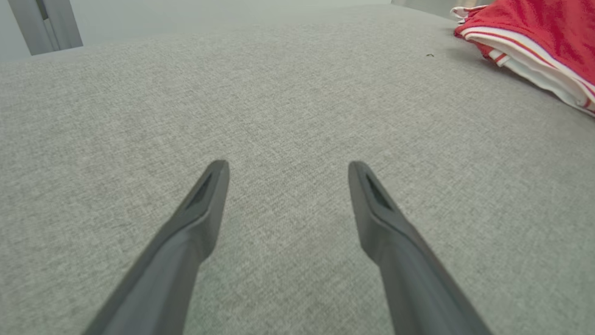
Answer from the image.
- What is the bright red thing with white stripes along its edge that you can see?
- It looks like a folded piece of red fabric, possibly a garment, with white trim.
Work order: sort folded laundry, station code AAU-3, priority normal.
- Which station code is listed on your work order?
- The station code is AAU-3.
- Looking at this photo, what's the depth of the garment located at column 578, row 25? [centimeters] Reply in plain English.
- Roughly 28.7 centimetres from the viewpoint.
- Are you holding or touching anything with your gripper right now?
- No, the gripper's fingers are open with nothing between them.
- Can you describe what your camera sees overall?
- Two dark gripper fingers reach in from the bottom over a wide, mostly empty grey surface with a fine woven texture. A folded red cloth with white edging lies at the upper right, and a bit of pale background with a grey upright piece shows at the upper left.
